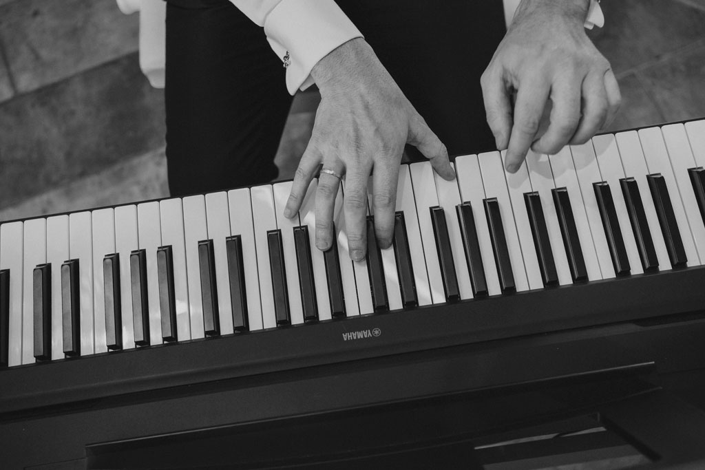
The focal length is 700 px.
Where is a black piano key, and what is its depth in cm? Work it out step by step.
Pixel: (306, 273)
Opposite edges: (300, 226), (312, 321)
Apparent size = √((312 − 300)² + (321 − 226)²) = 96 px
Real size ≈ 9.4 cm
Depth = focal length × real size / apparent size = 700 × 9.4 / 96 = 68.5 cm
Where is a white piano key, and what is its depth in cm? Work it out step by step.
Pixel: (56, 262)
Opposite edges: (56, 215), (56, 358)
Apparent size = 358 − 215 = 143 px
Real size ≈ 14.5 cm
Depth = focal length × real size / apparent size = 700 × 14.5 / 143 = 71.0 cm
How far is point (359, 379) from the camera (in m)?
0.672
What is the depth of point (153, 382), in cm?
68.3
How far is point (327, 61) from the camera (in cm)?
73.3
